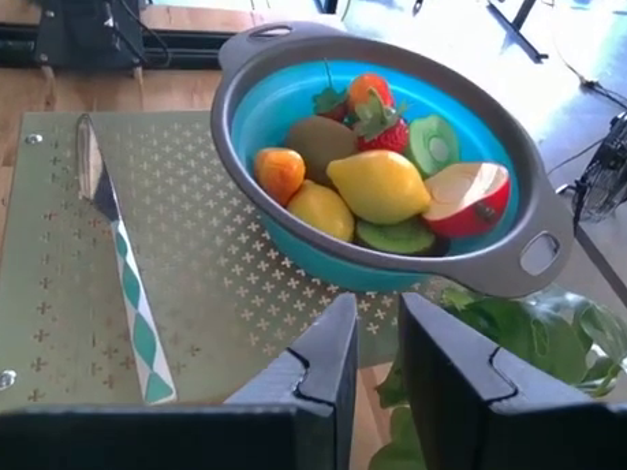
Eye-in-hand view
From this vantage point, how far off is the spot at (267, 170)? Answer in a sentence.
Looking through the camera, the spot at (267, 170) is about 0.253m away.
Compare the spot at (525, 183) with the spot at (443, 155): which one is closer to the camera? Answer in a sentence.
Checking the spot at (525, 183) against the spot at (443, 155), the one with less depth is the spot at (525, 183).
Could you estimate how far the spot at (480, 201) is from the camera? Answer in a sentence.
From the lens, the spot at (480, 201) is about 0.244m away.
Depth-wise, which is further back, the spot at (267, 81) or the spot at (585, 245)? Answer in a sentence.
Of the two, the spot at (267, 81) and the spot at (585, 245), the farther is the spot at (585, 245).
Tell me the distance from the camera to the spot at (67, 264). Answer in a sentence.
Seen from the camera, the spot at (67, 264) lies at a depth of 0.257m.
